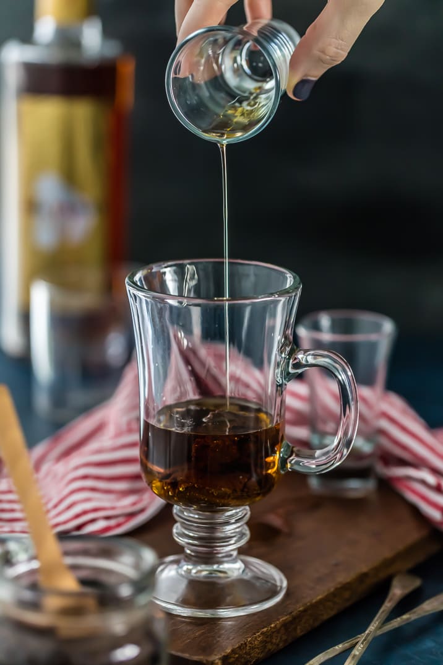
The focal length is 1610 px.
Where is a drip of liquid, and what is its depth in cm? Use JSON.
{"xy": [226, 275], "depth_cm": 71.1}
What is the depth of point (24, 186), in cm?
106.9
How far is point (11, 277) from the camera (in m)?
1.093
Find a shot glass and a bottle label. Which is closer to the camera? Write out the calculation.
Shot glass: pixel (371, 385), depth: about 83.3 cm
Bottle label: pixel (62, 184), depth: about 106.9 cm
Compare the depths: 83.3 < 106.9
Answer: shot glass
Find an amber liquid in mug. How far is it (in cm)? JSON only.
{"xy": [211, 452], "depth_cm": 66.9}
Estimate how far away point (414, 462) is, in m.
0.821
